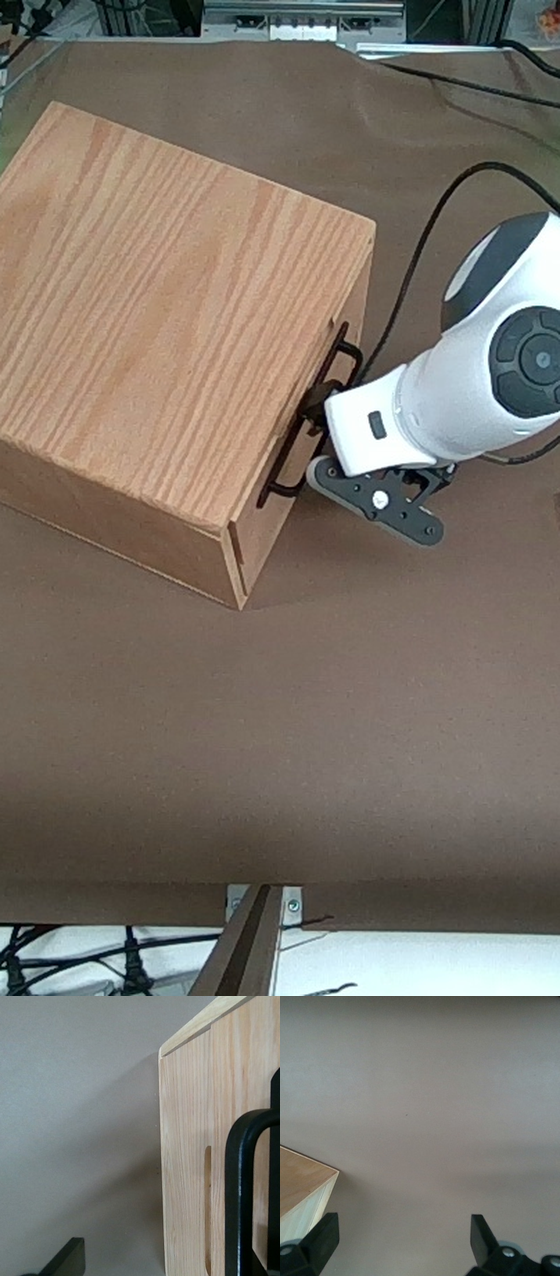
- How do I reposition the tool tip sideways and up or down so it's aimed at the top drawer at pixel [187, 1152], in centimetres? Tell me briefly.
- Just 2.4 cm to the right and 3.3 cm up.
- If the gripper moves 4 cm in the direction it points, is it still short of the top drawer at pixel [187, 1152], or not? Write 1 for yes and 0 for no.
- 1
